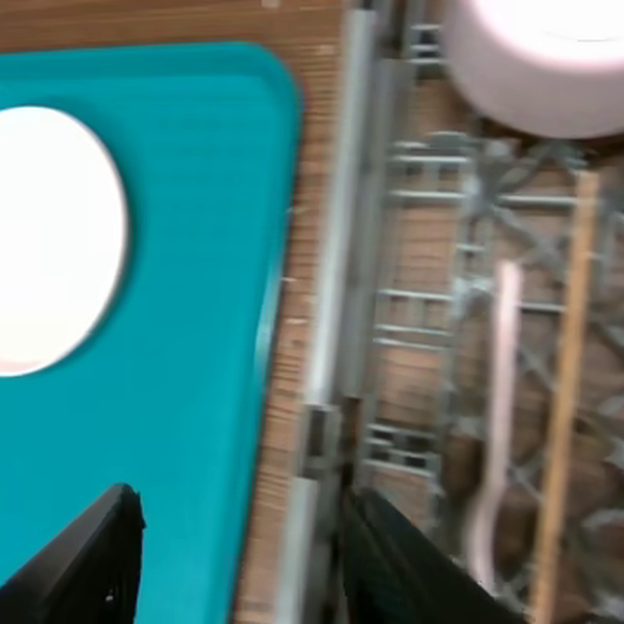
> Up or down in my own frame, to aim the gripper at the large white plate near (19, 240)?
down
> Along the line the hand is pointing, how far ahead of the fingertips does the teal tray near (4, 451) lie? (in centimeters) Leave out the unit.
25.1
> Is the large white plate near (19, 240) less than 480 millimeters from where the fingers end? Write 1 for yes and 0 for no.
1
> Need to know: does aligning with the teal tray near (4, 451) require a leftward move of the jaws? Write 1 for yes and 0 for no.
1
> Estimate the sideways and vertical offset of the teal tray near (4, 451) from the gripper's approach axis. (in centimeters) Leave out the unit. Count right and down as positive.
[-17.1, 18.8]
